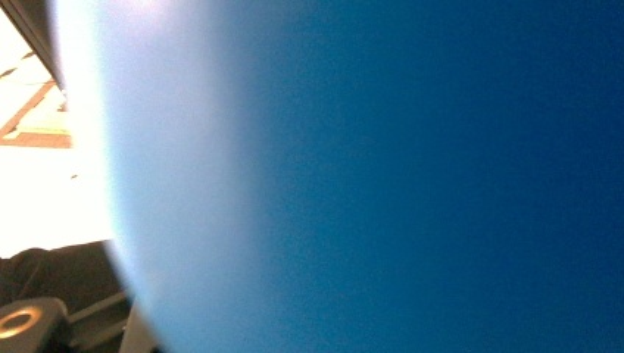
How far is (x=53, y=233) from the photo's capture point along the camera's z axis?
1.057 m

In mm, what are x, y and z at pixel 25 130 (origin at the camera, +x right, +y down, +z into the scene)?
(-1247, -201, 1385)

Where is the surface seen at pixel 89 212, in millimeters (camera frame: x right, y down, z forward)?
(-779, 128, 1112)

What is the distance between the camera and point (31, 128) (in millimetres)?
1384

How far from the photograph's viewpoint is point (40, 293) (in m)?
0.333

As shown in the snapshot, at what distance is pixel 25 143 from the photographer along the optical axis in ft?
4.382

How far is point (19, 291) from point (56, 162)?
120.1cm

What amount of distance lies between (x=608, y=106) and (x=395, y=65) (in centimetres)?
2.3

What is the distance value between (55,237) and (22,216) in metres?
0.181

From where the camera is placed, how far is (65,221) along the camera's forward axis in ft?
3.571

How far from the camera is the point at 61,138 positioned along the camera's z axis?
1355 millimetres

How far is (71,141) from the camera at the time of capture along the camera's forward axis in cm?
133.8

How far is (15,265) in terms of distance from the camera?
353 mm

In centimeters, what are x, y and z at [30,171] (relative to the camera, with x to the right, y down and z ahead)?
(-110.0, -1.8, 124.1)

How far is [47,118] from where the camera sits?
1426 millimetres

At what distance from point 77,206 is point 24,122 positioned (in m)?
0.625
